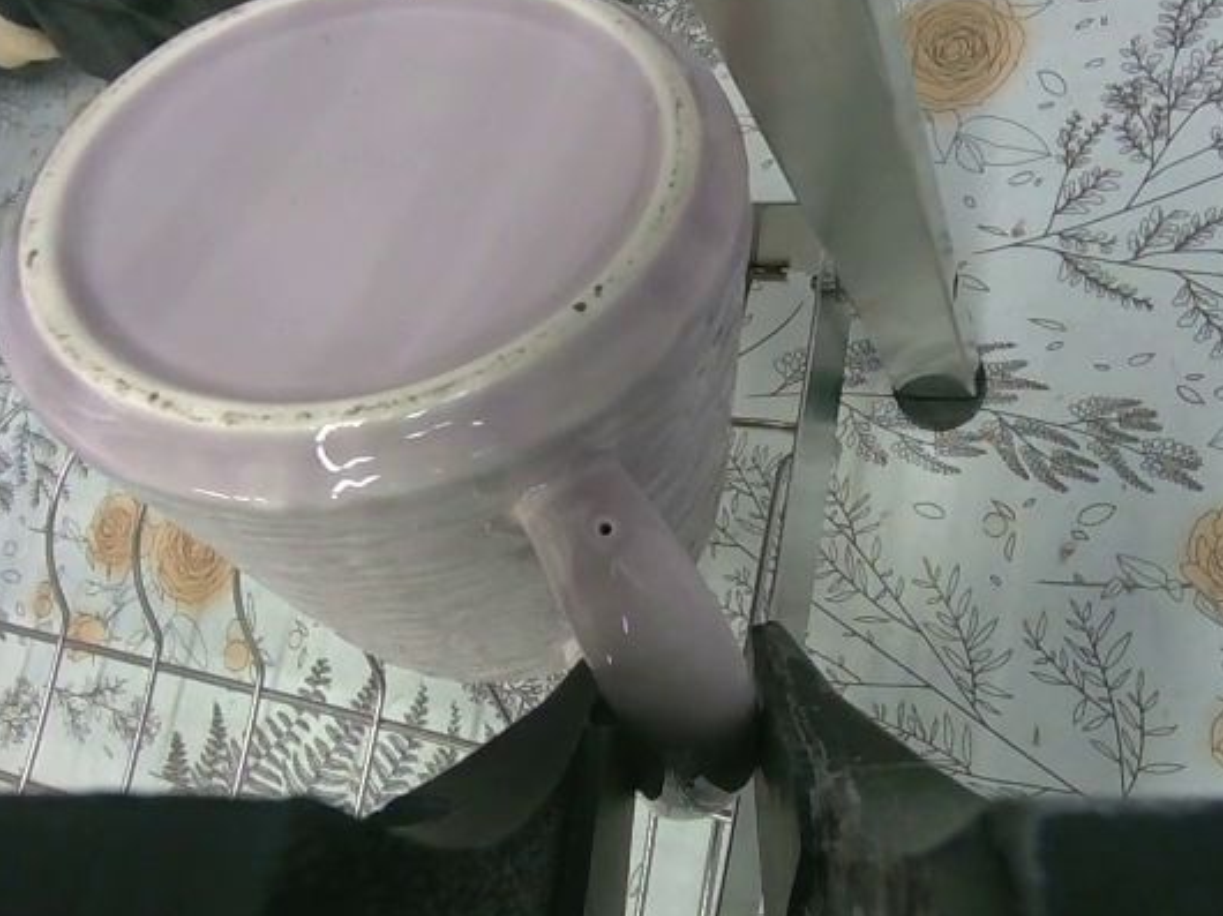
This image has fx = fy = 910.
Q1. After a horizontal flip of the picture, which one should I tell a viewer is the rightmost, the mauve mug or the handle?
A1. the mauve mug

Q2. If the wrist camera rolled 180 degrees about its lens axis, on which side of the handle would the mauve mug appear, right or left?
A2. right

